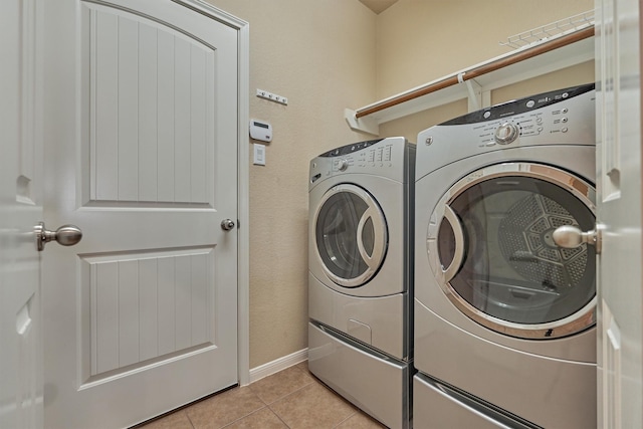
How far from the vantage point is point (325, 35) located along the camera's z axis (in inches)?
76.2

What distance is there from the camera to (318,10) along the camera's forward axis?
190 centimetres

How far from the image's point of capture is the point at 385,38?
7.36 ft

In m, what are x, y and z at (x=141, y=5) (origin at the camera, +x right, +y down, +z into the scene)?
(-0.79, -0.91, 1.22)

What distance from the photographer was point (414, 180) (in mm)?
1188

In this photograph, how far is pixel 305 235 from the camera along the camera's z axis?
1794mm

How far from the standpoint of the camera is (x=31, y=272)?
581mm

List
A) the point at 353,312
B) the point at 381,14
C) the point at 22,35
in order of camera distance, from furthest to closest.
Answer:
the point at 381,14 > the point at 353,312 > the point at 22,35

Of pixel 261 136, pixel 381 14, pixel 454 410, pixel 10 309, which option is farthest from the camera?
pixel 381 14

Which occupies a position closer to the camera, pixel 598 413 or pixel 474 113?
pixel 598 413

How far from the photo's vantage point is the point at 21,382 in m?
0.50

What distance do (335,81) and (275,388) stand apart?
1965 millimetres

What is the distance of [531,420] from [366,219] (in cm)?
85

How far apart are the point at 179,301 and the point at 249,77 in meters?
1.23

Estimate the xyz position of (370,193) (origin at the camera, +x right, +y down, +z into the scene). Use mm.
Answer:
(220, -95, 1267)

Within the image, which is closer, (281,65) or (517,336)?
(517,336)

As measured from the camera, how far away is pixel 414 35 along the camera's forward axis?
204 cm

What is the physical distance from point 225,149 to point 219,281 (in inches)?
27.1

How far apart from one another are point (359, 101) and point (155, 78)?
4.61 feet

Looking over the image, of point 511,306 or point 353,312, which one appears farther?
point 353,312

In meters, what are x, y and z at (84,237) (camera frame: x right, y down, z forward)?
(-0.94, 0.09, 1.11)

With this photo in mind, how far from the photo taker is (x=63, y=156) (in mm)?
1072

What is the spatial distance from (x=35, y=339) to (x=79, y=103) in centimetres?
91
